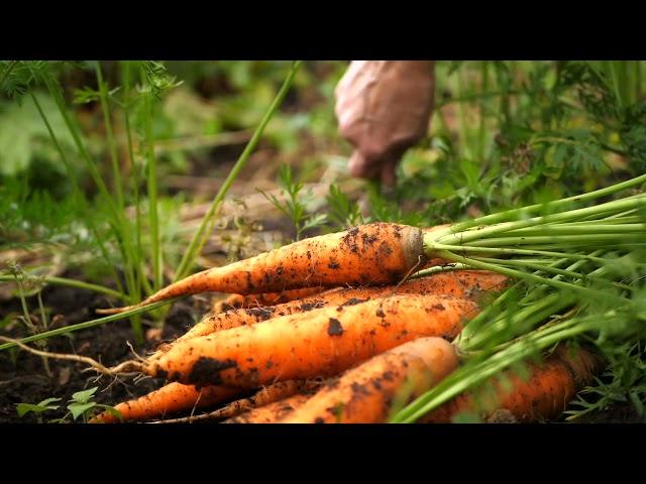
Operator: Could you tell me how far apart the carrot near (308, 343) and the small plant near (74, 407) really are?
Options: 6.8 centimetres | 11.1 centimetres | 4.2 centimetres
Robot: 11.1 centimetres
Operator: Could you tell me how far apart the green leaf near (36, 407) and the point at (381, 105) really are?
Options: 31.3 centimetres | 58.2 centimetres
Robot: 31.3 centimetres
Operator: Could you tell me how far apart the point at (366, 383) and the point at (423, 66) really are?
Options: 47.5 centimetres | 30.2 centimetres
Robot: 30.2 centimetres
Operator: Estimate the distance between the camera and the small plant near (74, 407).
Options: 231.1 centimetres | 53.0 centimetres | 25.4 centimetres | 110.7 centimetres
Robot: 53.0 centimetres
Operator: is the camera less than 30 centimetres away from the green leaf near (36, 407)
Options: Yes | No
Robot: No
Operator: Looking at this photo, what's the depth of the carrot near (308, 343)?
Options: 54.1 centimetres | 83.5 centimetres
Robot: 54.1 centimetres
